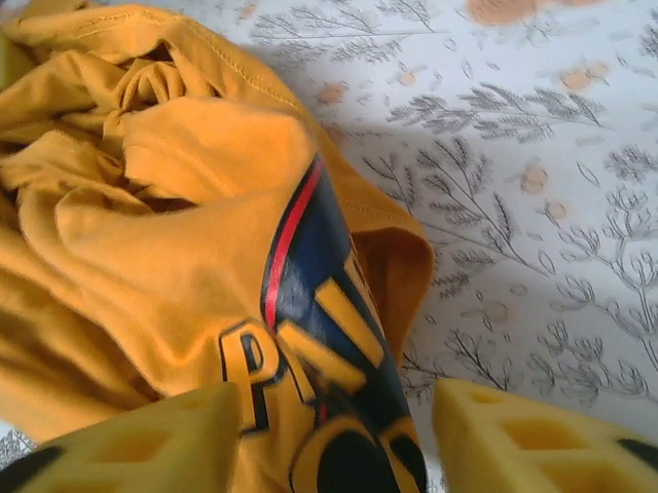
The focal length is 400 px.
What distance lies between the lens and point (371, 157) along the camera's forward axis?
22.6cm

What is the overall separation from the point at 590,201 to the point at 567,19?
11.5cm

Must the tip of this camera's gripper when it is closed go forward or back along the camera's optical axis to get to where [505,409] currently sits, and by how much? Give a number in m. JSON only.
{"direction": "back", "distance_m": 0.020}

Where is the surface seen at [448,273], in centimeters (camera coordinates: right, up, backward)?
(5.4, -1.3, -18.6)

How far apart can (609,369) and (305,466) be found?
5.04 inches

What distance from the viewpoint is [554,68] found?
21.0 centimetres

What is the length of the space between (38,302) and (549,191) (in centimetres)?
22.7

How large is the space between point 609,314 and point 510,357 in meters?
0.042

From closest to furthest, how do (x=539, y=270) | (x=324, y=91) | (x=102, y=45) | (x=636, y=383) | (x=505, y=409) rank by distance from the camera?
1. (x=505, y=409)
2. (x=636, y=383)
3. (x=539, y=270)
4. (x=102, y=45)
5. (x=324, y=91)

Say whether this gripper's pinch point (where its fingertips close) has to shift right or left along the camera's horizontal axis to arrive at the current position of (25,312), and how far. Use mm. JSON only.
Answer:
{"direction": "left", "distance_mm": 123}

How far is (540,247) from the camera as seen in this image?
177 millimetres

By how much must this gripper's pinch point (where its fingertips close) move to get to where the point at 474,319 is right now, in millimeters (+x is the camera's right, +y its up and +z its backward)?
(61, 4, -80)

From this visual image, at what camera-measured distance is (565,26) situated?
21.8cm

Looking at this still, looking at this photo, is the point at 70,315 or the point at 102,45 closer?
the point at 70,315

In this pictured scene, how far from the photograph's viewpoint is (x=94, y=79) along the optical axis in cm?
21.0

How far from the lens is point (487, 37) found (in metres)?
0.233

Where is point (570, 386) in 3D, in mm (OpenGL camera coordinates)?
(91, -54, -152)

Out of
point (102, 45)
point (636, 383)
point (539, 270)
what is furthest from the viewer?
point (102, 45)

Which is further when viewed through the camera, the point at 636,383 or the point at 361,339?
the point at 636,383

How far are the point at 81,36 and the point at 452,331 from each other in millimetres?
245

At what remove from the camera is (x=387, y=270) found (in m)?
0.171

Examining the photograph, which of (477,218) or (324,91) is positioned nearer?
(477,218)

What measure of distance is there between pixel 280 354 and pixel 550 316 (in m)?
0.124

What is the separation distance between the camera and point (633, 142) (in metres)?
0.181

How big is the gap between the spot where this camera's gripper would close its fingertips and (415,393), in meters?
0.088

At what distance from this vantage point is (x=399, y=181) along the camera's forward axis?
214 mm

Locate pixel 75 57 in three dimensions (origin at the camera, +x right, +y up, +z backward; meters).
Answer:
(-0.138, 0.102, -0.214)
